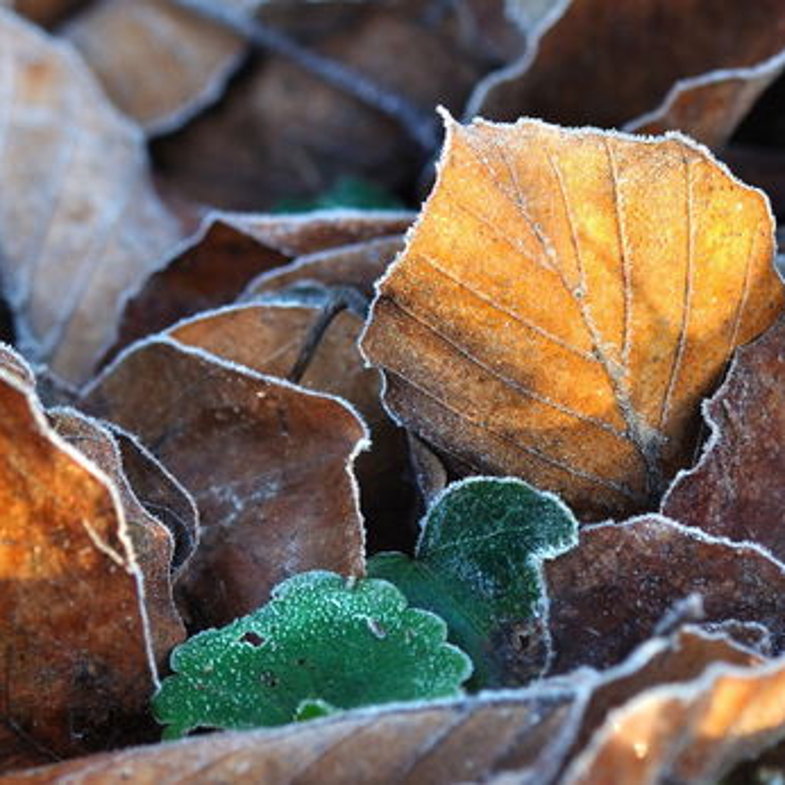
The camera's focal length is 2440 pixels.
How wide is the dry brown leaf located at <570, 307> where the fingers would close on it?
About 47 mm across.
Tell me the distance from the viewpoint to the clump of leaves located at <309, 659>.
Roughly 261 mm.
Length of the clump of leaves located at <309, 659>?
About 31 mm.
